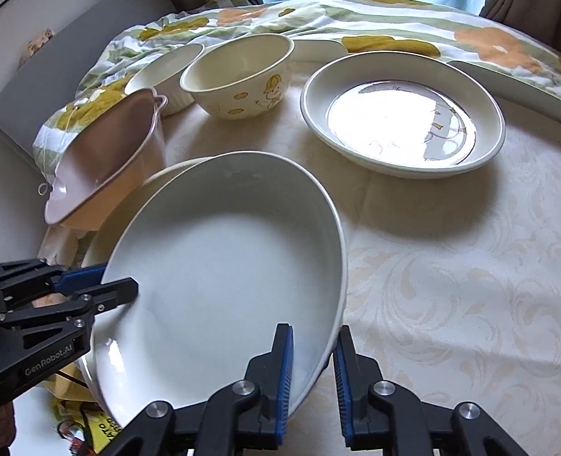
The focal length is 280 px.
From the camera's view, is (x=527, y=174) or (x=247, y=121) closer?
(x=527, y=174)

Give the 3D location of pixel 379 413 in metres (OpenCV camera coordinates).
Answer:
(0.027, 0.052, 0.063)

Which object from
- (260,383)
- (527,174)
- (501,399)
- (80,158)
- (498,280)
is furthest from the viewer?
(80,158)

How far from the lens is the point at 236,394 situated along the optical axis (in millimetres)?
71

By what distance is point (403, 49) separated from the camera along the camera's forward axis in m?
0.595

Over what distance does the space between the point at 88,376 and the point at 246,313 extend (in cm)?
11.8

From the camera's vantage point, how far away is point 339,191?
20.4 centimetres

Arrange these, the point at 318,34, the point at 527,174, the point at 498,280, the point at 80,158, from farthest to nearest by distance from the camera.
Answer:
the point at 318,34, the point at 80,158, the point at 527,174, the point at 498,280

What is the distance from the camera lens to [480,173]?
0.605 feet

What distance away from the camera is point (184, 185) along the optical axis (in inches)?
7.44

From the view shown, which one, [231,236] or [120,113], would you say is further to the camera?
[120,113]

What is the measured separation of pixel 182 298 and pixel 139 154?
113 mm

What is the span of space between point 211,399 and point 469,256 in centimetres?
17.4

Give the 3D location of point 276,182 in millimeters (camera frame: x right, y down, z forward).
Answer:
(-3, -27, 165)

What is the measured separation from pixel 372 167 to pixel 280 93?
0.124 metres

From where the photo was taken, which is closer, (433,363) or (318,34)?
(433,363)

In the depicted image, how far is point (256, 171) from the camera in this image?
0.566 ft

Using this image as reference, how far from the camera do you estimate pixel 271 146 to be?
9.55 inches

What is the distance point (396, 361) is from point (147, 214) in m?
0.192

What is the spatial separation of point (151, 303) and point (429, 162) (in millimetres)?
228

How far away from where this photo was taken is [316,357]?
112 millimetres

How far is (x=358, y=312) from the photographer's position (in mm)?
159

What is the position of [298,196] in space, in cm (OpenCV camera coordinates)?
(1.0, -1.8, 15.6)
